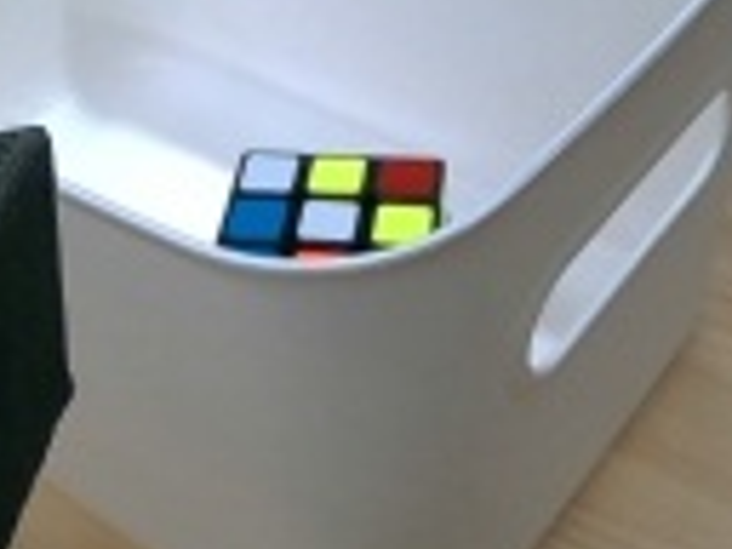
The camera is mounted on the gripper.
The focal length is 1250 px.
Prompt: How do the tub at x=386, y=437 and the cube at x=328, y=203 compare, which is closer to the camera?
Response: tub

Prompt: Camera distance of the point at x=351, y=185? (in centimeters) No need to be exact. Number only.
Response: 33

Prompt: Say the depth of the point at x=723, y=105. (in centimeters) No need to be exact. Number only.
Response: 27

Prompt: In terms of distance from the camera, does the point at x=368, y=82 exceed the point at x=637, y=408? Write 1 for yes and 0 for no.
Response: 1

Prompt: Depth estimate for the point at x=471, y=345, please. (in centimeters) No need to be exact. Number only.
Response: 21

